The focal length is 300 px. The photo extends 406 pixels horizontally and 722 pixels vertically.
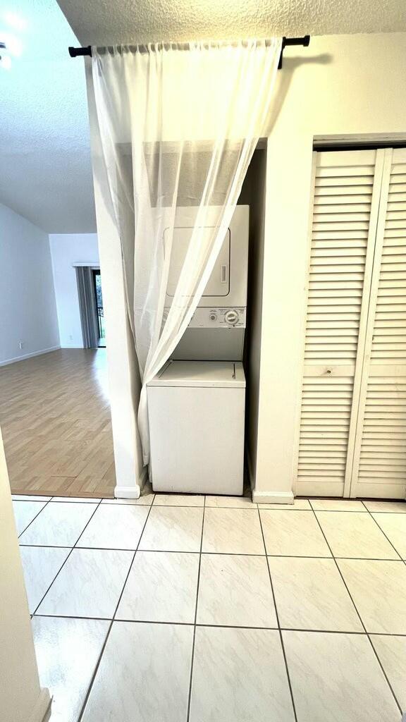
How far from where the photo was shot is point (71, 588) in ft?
4.19

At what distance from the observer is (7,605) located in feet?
2.44

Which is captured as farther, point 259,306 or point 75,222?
point 75,222

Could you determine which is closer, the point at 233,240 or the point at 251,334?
the point at 233,240

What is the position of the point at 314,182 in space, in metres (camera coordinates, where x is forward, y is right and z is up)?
(1.52, 0.58, 0.92)

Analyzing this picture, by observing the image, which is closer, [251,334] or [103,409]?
[251,334]

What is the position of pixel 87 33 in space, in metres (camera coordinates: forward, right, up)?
(1.33, -0.52, 1.48)

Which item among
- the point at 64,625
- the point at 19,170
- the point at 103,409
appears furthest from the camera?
the point at 19,170

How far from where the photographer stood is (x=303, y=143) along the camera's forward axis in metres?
1.45

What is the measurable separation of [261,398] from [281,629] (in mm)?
985

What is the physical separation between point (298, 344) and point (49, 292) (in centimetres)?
691

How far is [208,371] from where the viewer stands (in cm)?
192

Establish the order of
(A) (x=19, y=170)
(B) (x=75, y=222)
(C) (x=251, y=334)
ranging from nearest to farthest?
1. (C) (x=251, y=334)
2. (A) (x=19, y=170)
3. (B) (x=75, y=222)

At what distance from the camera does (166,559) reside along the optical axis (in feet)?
4.63

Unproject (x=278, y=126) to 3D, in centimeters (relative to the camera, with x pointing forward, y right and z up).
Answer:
(144, 37, 114)

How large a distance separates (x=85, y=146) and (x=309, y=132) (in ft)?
11.7

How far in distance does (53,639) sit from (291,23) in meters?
2.68

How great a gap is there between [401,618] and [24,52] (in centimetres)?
434

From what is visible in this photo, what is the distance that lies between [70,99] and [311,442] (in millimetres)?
3952

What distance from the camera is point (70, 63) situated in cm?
254

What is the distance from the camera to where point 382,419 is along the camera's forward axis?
68.2 inches

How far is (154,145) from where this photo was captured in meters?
1.40

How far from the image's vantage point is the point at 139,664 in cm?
101
